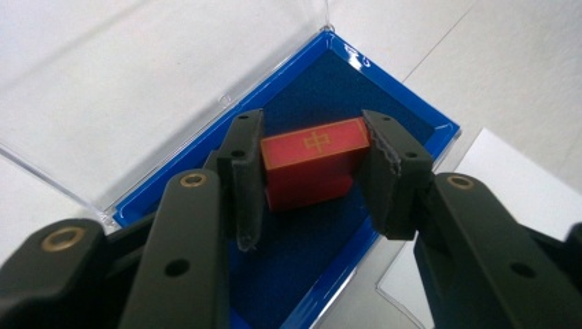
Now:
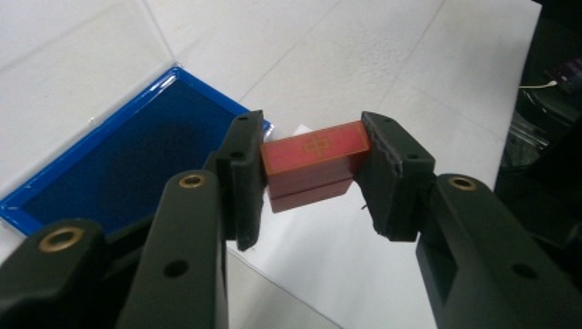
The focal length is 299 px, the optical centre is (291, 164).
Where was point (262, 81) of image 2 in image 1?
[429, 59]
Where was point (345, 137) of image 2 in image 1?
moved
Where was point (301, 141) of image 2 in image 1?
moved
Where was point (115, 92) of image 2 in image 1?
[244, 58]
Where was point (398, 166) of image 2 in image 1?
on the gripper
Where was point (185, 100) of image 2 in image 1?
[341, 80]
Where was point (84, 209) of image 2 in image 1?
hidden
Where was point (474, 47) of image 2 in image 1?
out of view
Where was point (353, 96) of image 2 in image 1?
[553, 92]
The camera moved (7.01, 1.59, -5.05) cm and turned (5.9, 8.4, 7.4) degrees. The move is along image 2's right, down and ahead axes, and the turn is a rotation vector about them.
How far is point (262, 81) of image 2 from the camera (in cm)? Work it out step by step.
Match in image 1: (429, 59)
Lens distortion: small
With the camera's turn undone = (429, 59) rotated by (-5.9, -8.4, -7.4) degrees = (364, 84)
Disparity in x = 364 - 262 = 102 px
Pixels from centre = 364 - 291 = 73 px
Depth = (focal length × move right - pixels from centre × move ahead) / disparity = (299 × 7.01 - 73 × (-5.05)) / 102 = (2095.99 - (-368.65)) / 102 = 2464.64 / 102 = 24.2 cm
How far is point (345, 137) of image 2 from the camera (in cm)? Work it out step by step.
Match in image 1: it moved, so can't triangulate
Depth ≈ 10.1 cm
